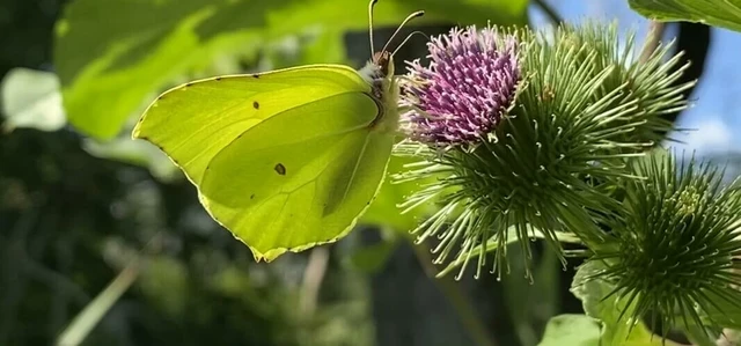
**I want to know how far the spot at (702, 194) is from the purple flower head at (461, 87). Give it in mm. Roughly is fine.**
The distance is about 33 mm.

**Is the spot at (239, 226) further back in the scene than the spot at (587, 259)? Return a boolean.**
true

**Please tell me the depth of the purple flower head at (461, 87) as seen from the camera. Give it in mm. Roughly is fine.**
The purple flower head at (461, 87) sits about 198 mm away.

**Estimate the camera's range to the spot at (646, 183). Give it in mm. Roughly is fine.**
Close to 197 mm.

